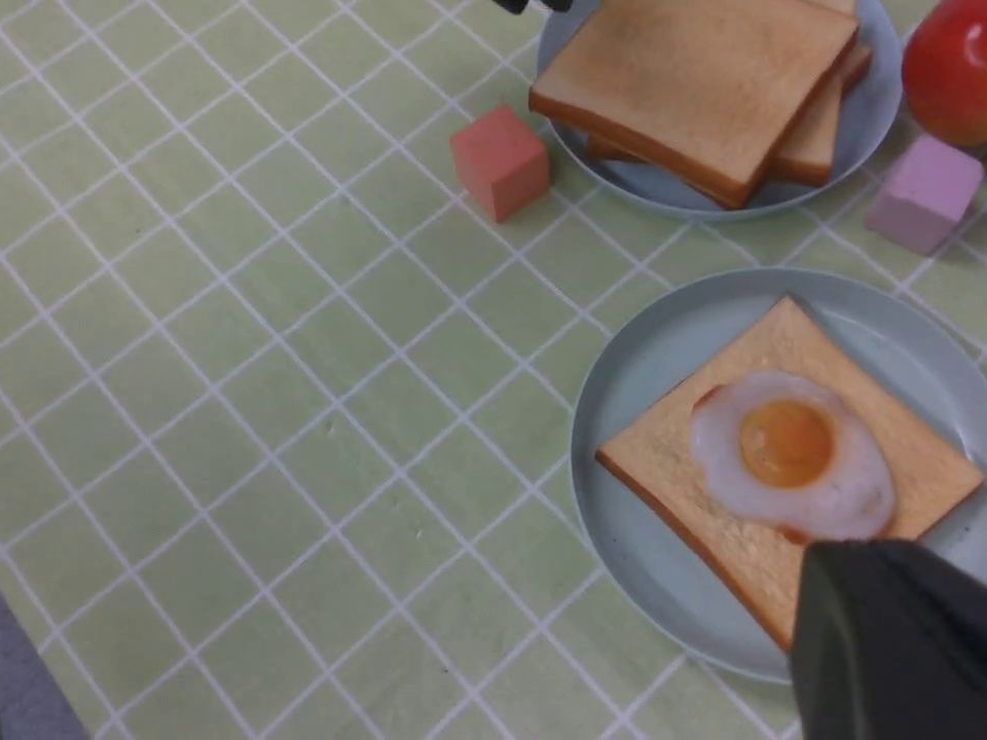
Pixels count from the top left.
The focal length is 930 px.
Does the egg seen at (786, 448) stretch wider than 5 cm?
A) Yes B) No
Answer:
A
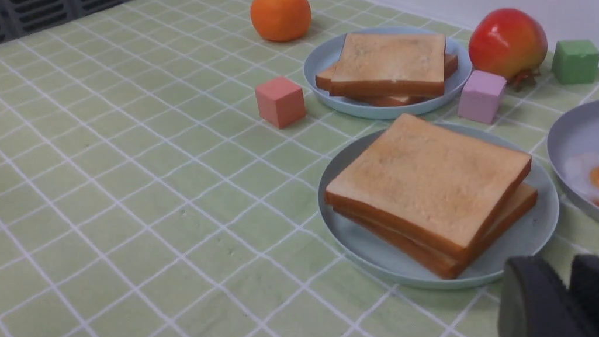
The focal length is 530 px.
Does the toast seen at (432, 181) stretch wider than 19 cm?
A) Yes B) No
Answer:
B
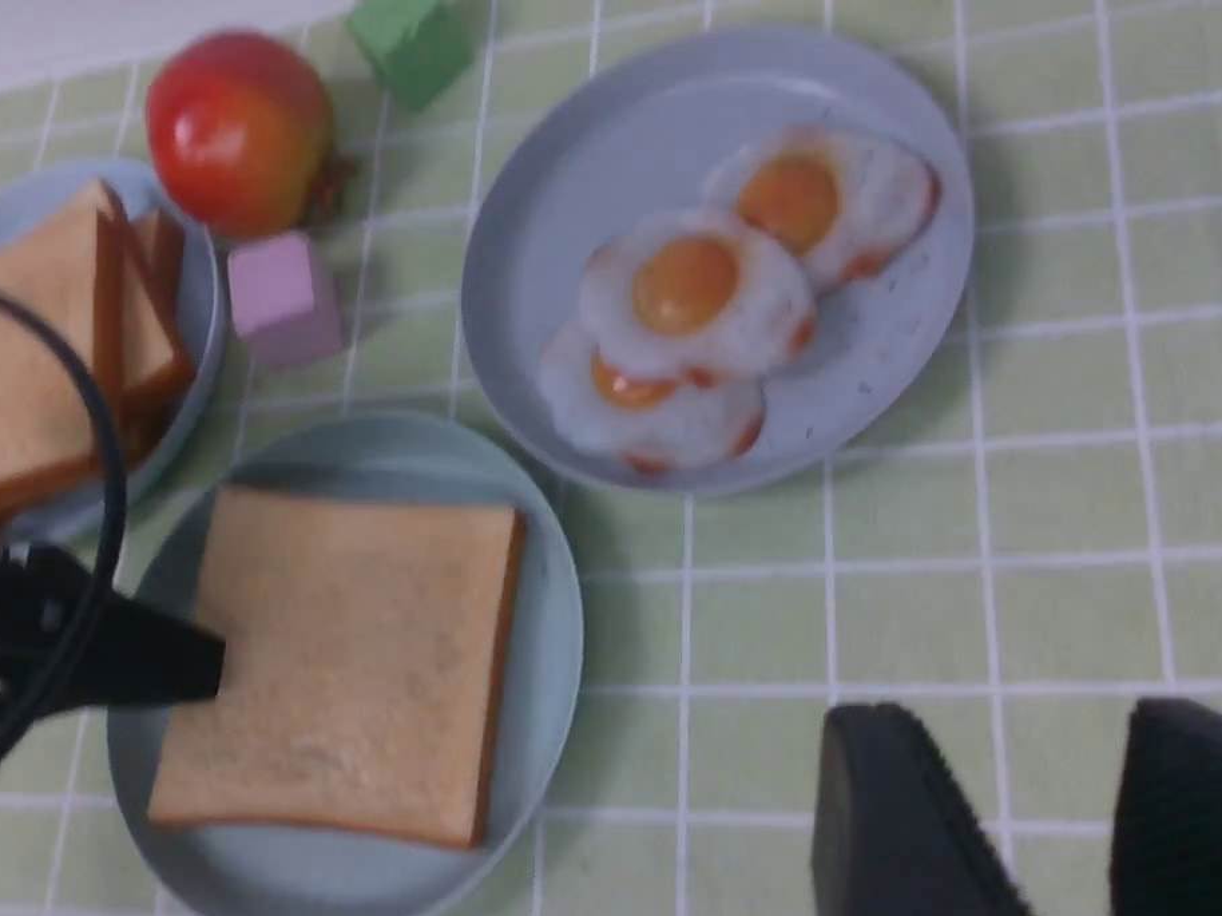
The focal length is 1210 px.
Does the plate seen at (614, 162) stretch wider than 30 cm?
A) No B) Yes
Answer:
A
